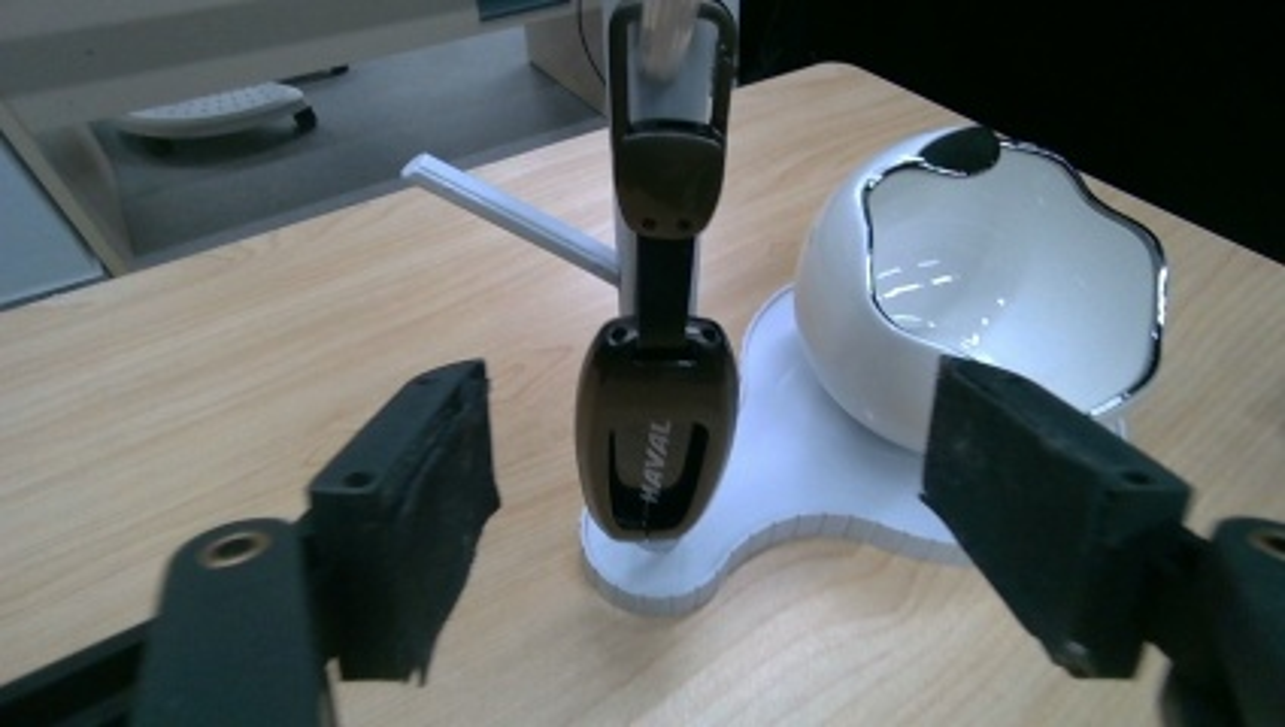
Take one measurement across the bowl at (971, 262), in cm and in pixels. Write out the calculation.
Real size ~ 13.8 cm
Edge pixels: (794, 309), (1163, 256)
Size in pixels = sqrt((1163 - 794)**2 + (309 - 256)**2) = 373 px
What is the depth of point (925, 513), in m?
0.251
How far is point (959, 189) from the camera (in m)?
0.278
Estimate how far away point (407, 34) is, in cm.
129.9
